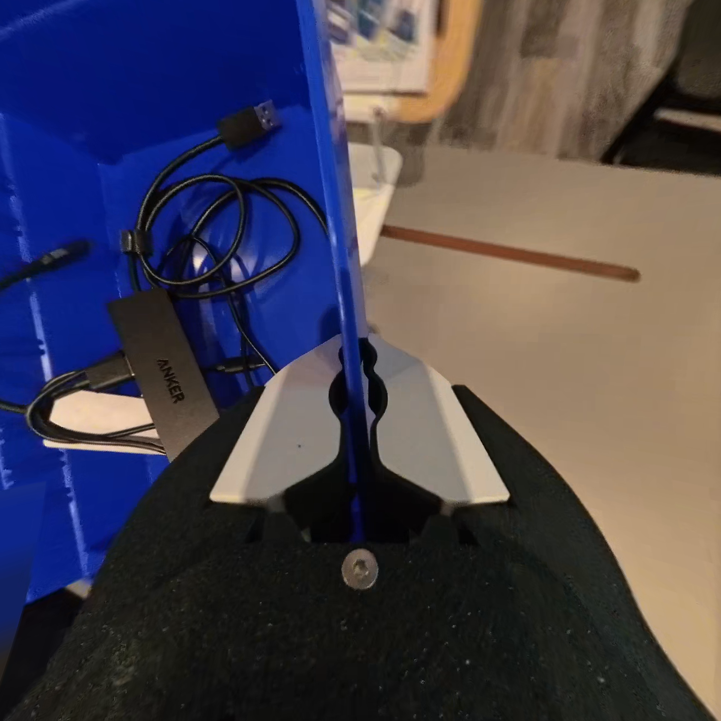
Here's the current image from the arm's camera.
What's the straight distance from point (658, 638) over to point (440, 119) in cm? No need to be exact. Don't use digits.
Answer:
one hundred seventy-six centimetres
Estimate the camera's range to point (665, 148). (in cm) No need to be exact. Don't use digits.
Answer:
sixty-nine centimetres
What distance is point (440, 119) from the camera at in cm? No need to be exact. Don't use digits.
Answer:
one hundred thirty-nine centimetres
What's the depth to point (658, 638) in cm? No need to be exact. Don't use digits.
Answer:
twenty-nine centimetres
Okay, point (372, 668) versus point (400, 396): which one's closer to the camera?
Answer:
point (372, 668)
